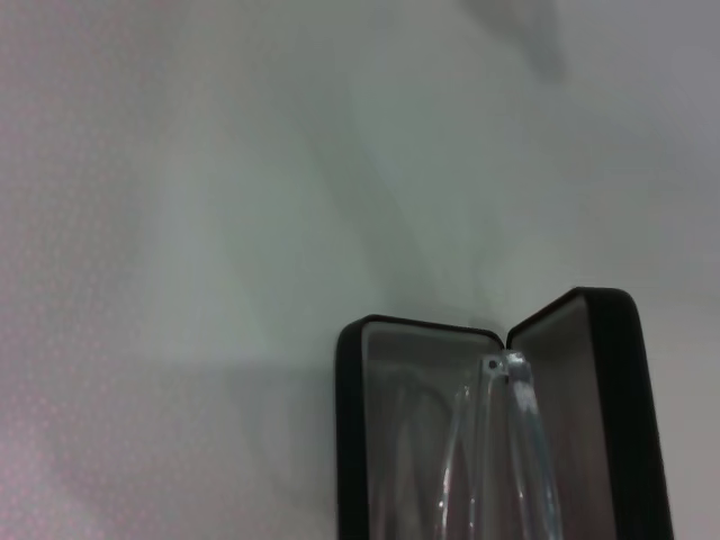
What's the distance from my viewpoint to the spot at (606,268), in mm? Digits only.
315
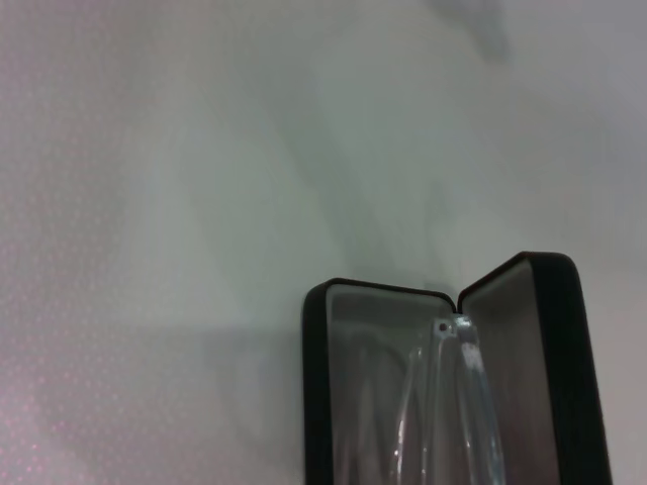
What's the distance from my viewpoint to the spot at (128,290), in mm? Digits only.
191
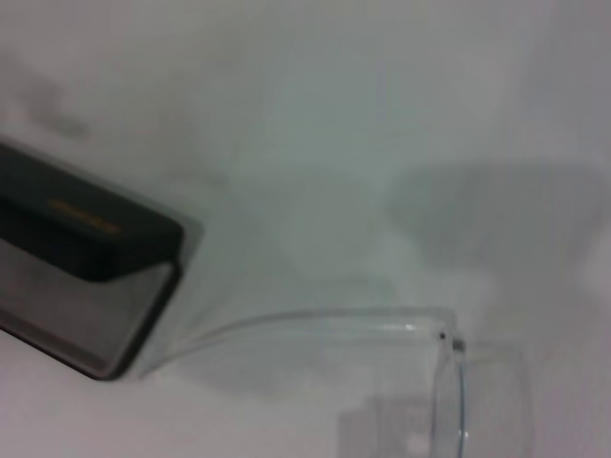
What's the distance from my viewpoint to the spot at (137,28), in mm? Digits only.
357
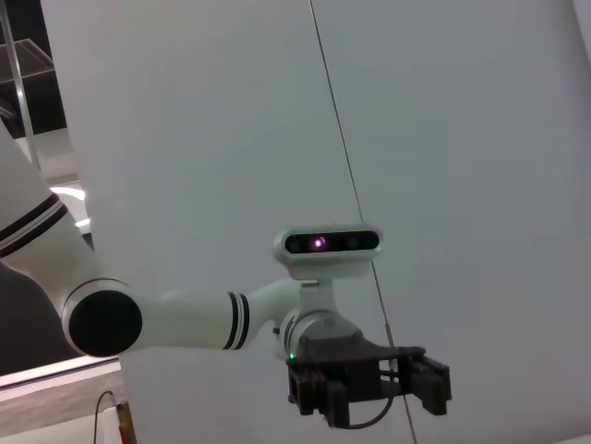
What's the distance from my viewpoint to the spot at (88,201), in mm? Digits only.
800
